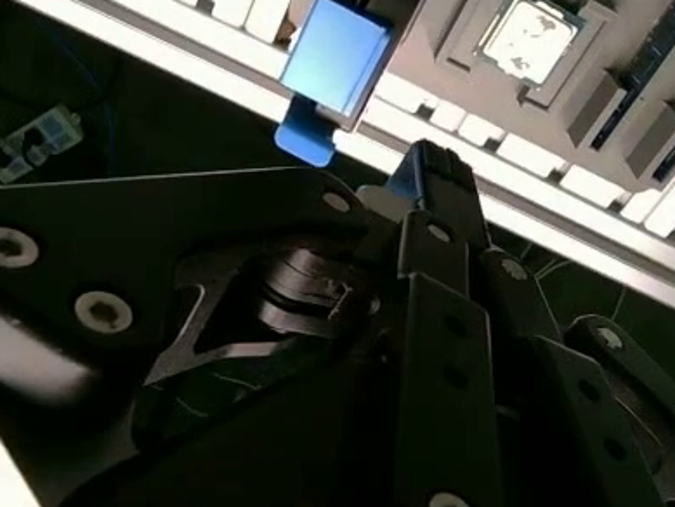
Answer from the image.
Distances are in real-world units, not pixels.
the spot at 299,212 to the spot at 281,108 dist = 26 centimeters
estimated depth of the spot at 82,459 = 7 centimeters
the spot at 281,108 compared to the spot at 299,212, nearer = the spot at 299,212
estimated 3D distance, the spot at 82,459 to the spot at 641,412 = 8 centimeters
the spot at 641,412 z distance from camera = 11 centimeters
